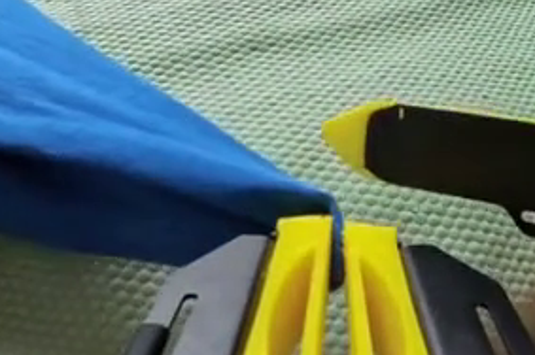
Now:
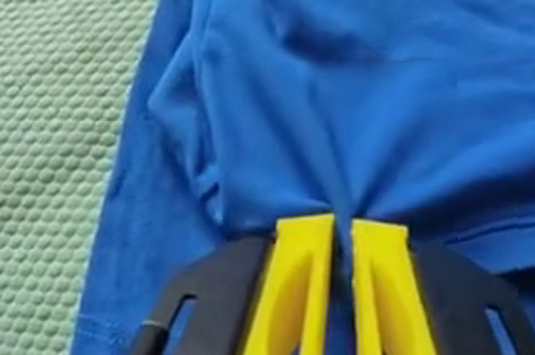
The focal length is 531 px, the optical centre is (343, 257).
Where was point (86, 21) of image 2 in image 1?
[84, 17]
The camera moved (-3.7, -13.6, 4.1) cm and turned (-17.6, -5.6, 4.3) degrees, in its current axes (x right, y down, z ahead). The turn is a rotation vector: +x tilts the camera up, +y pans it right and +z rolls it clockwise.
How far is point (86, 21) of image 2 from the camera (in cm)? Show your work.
Match in image 1: (84, 17)
Lens distortion: too large to triangulate
Depth ≈ 25.9 cm
